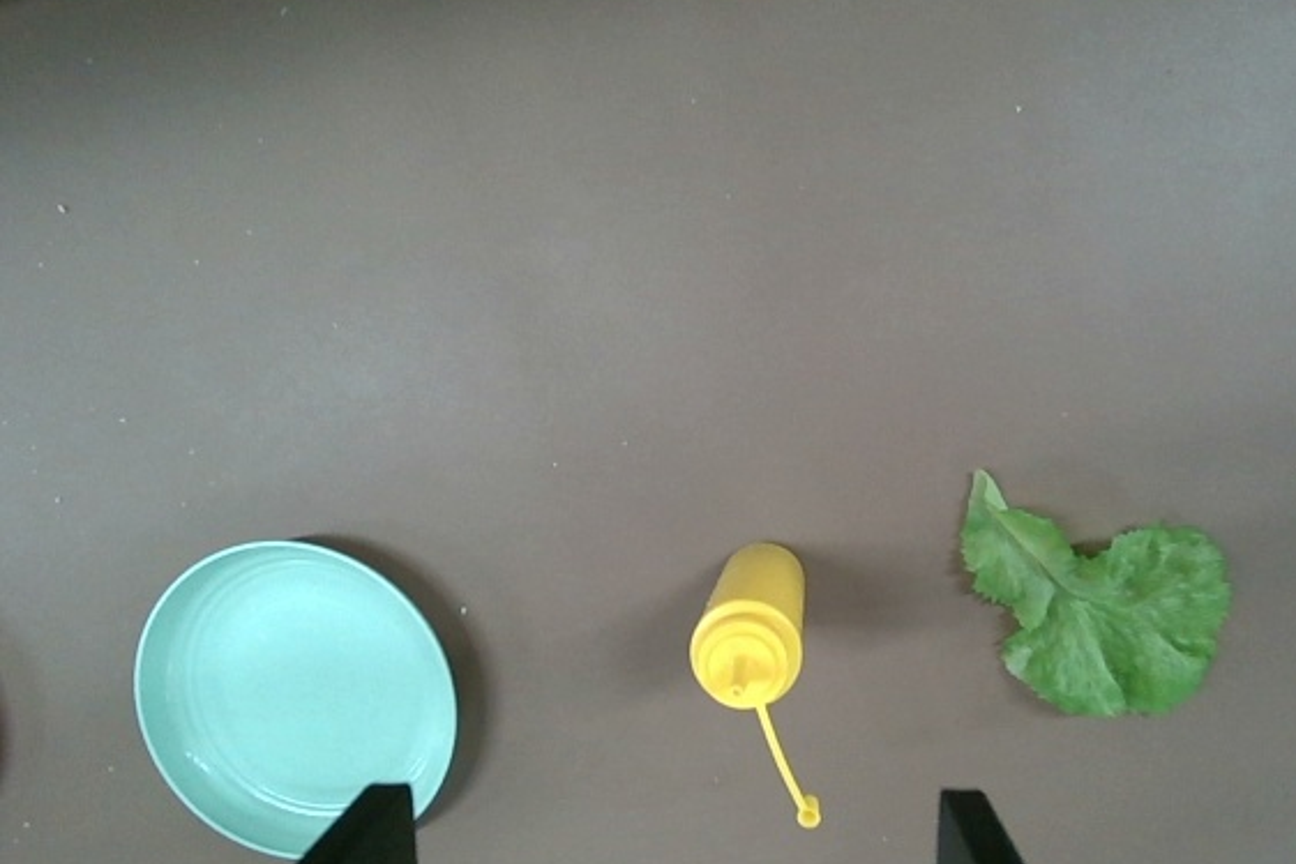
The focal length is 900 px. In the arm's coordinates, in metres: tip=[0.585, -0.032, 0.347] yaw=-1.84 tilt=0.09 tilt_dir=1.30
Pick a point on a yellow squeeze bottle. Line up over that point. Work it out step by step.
Yellow squeeze bottle: at (750, 630)
Going straight down, the gripper lands at: (776, 518)
Error right in the image ≈ -0.004 m
Error up in the image ≈ -0.024 m
Image right, in the arm's axes = (cos(yaw), sin(yaw)) = (cos(-1.84), sin(-1.84)) = (-0.266, -0.964)
Image up, in the arm's axes = (-sin(yaw), cos(yaw)) = (0.964, -0.266)
Move = error right * image right + error up * image up = -0.004 * (-0.266, -0.964) + (-0.024) * (0.964, -0.266) = (-0.022, 0.010) m
New position = tip + move = (0.585, -0.032) + (-0.022, 0.010) = (0.563, -0.022) m
Length of the move = sqrt((-0.022)^2 + 0.010^2) = 0.024 m
Lined up before the move (within 0.02 m)? 0.024 >= 0.02, so no
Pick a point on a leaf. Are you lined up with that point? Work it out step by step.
Leaf: at (1119, 625)
Going straight down, the gripper lands at: (776, 518)
Error right in the image ≈ 0.191 m
Error up in the image ≈ -0.059 m
Image right, in the arm's axes = (cos(yaw), sin(yaw)) = (cos(-1.84), sin(-1.84)) = (-0.266, -0.964)
Image up, in the arm's axes = (-sin(yaw), cos(yaw)) = (0.964, -0.266)
Move = error right * image right + error up * image up = 0.191 * (-0.266, -0.964) + (-0.059) * (0.964, -0.266) = (-0.108, -0.168) m
New position = tip + move = (0.585, -0.032) + (-0.108, -0.168) = (0.477, -0.200) m
Length of the move = sqrt((-0.108)^2 + (-0.168)^2) = 0.200 m
Lined up (within 0.02 m)? 0.200 >= 0.02, so no
